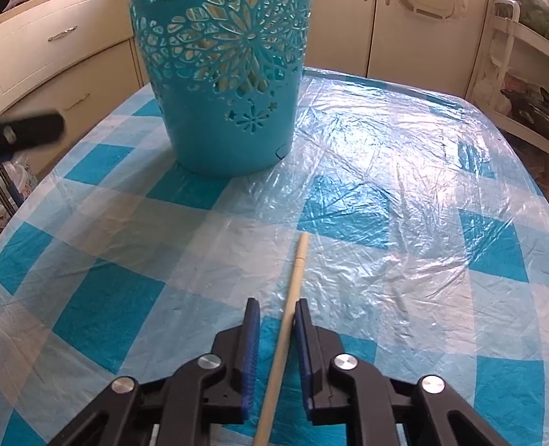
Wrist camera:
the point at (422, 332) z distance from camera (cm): 12
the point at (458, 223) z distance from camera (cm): 16
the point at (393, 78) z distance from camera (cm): 84
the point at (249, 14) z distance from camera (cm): 11
